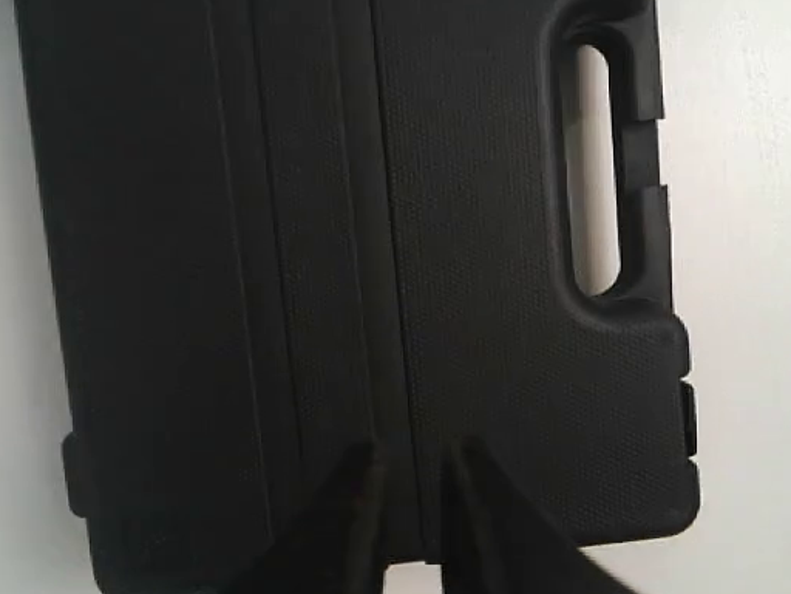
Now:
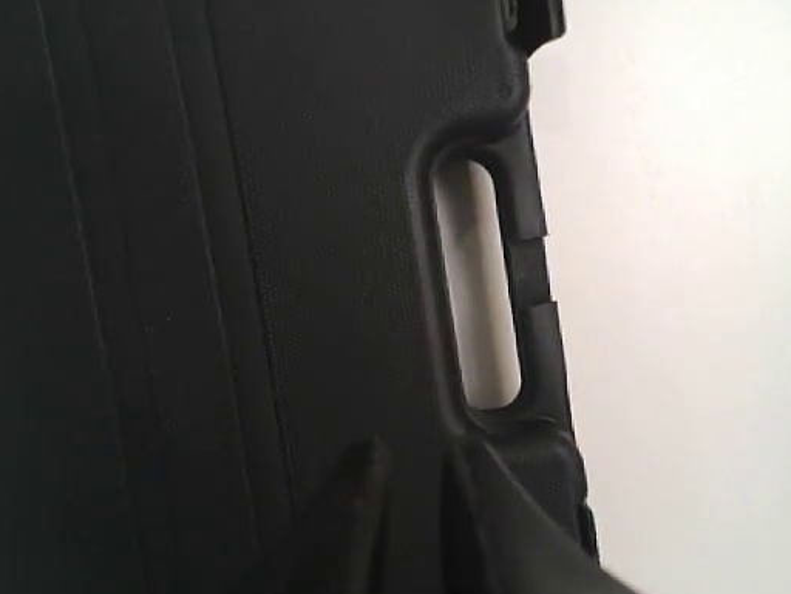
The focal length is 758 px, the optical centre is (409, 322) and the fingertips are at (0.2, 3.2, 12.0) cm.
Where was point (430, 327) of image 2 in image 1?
[551, 218]
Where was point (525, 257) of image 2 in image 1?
[637, 138]
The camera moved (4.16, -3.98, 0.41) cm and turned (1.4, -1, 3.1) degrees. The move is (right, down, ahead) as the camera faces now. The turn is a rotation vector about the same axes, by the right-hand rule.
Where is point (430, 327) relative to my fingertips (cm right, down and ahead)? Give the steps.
In image 1: (551, 218)
Lens distortion: small
Corrected for the turn = (551, 218) rotated by (-1.4, 1, -3.1) degrees = (559, 229)
Shift in x = 559 - 430 = 129 px
Pixels from centre = 559 - 409 = 150 px
Depth = (focal length * move right - pixels from centre * move ahead) / shift = (758 * 4.16 - 150 * 0.41) / 129 = (3153.28 - 61.5) / 129 = 3091.78 / 129 = 24.0 cm
Right of the camera = (x - centre x) * depth / focal length = (430 - 409) * 24.0 / 758 = 0.7 cm
Down from the camera = (y - centre y) * depth / focal length = (327 - 322) * 24.0 / 758 = 0.2 cm
Offset = (right, down, depth) - fingertips = (0.7, 0.2, 24.0) - (0.2, 3.2, 12.0) = (0.5, -3.0, 12.0) cm
Between the fingers? no
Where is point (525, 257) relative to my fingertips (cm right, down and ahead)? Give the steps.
In image 1: (637, 138)
Lens distortion: small
Corrected for the turn = (637, 138) rotated by (-1.4, 1, -3.1) degrees = (640, 144)
Shift in x = 640 - 525 = 115 px
Pixels from centre = 640 - 409 = 231 px
Depth = (focal length * move right - pixels from centre * move ahead) / shift = (758 * 4.16 - 231 * 0.41) / 115 = (3153.28 - 94.71) / 115 = 3058.57 / 115 = 26.6 cm
Right of the camera = (x - centre x) * depth / focal length = (525 - 409) * 26.6 / 758 = 4.1 cm
Down from the camera = (y - centre y) * depth / focal length = (257 - 322) * 26.6 / 758 = -2.3 cm
Offset = (right, down, depth) - fingertips = (4.1, -2.3, 26.6) - (0.2, 3.2, 12.0) = (3.9, -5.5, 14.6) cm
Between the fingers? no
